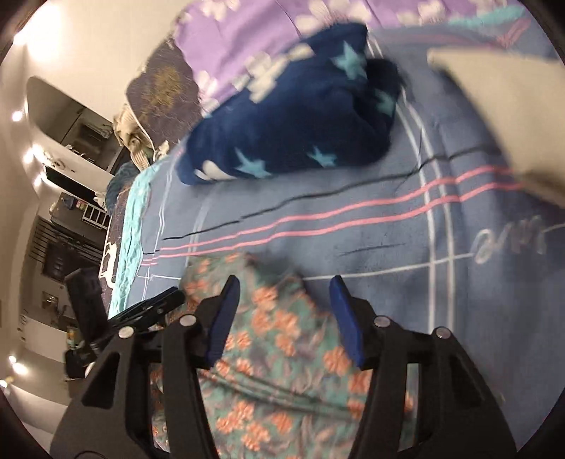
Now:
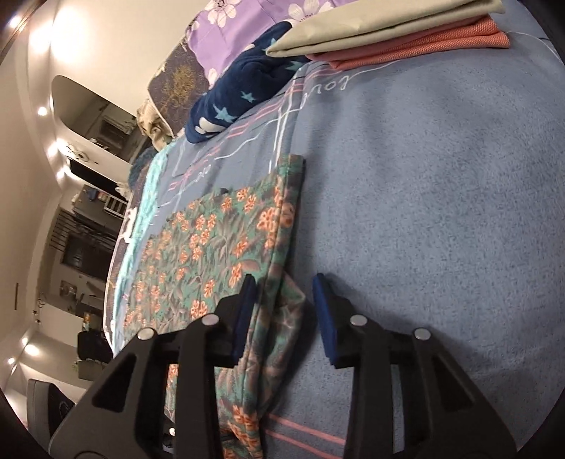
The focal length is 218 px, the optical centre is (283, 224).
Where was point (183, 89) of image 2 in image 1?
[167, 95]
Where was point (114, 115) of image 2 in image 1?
[91, 118]
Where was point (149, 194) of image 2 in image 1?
[131, 233]
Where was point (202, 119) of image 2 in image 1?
[209, 163]
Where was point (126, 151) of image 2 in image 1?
[104, 156]
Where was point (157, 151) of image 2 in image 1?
[137, 169]
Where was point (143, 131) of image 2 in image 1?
[121, 142]
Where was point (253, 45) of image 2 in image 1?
[310, 51]
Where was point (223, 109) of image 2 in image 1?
[257, 163]
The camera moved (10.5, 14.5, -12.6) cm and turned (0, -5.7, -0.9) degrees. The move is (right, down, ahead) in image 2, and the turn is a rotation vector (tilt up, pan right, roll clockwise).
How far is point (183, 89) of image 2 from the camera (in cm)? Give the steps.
Match in image 1: (167, 95)
Lens distortion: too large to triangulate
Depth ≈ 96.1 cm
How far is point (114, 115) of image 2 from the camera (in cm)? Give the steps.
Match in image 1: (91, 118)
Lens distortion: too large to triangulate
Depth ≈ 267.2 cm
